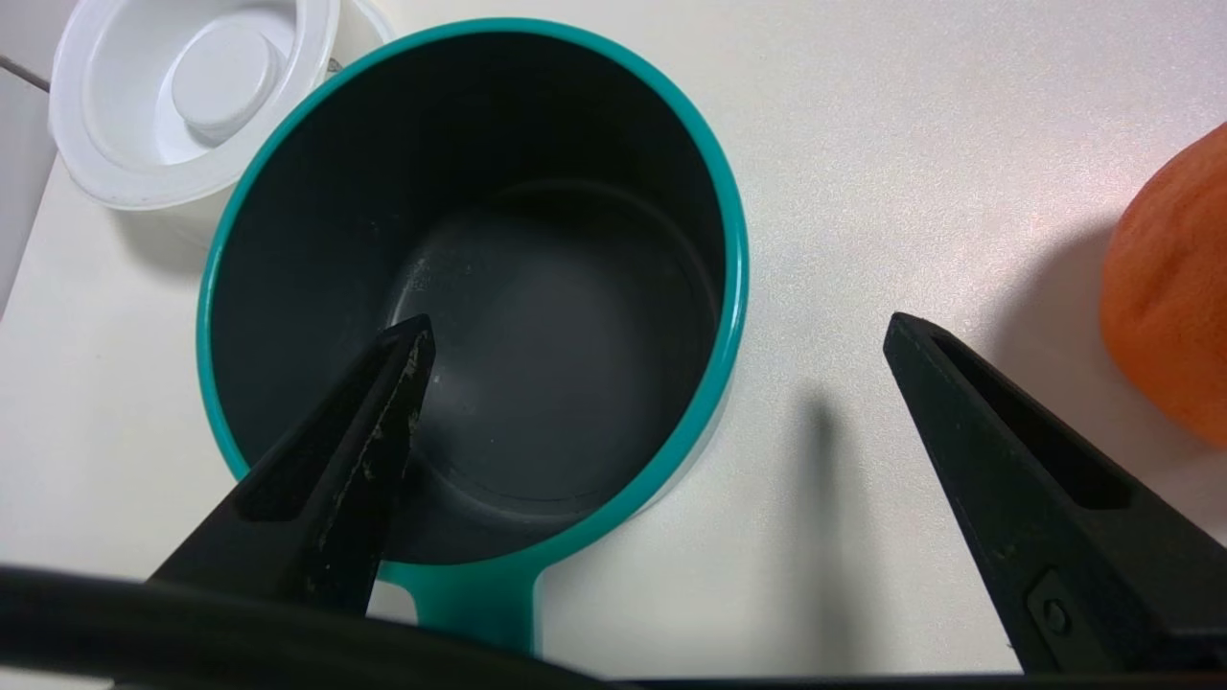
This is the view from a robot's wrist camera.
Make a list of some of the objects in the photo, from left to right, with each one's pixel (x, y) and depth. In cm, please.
1. white plastic container: [158, 108], 20.7 cm
2. teal and black pot: [567, 225], 18.0 cm
3. orange object: [1164, 300], 10.8 cm

